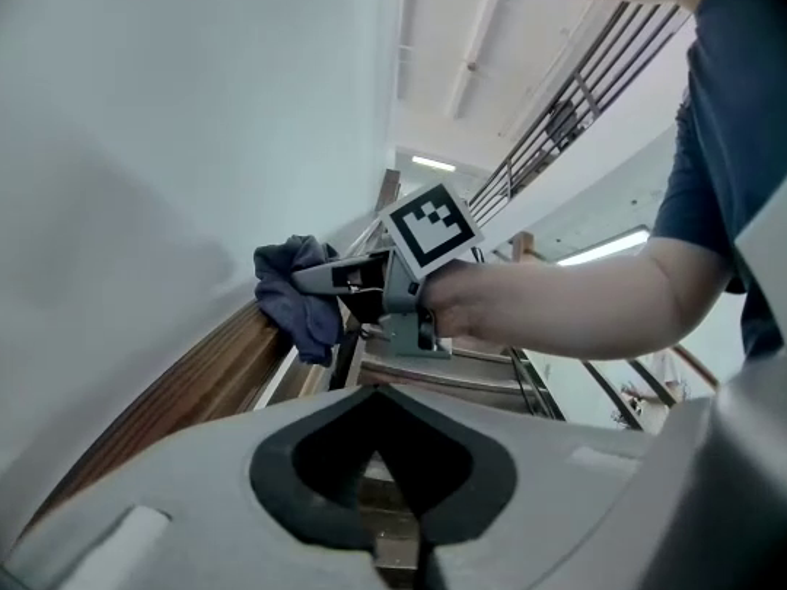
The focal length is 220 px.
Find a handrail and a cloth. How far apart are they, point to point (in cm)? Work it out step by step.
Handrail: at (193, 380), depth ~ 11.4 cm
Cloth: at (292, 290), depth ~ 21.5 cm
Difference in the image plane ~ 6.8 cm
Depth difference = 21.5 - 11.4 = 10.1 cm
Total distance = sqrt(difference in the image plane**2 + depth difference**2) = sqrt(6.8**2 + 10.1**2) = 12.2 cm
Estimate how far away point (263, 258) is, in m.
0.213
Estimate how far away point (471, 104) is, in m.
3.653
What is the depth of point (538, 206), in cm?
163.2
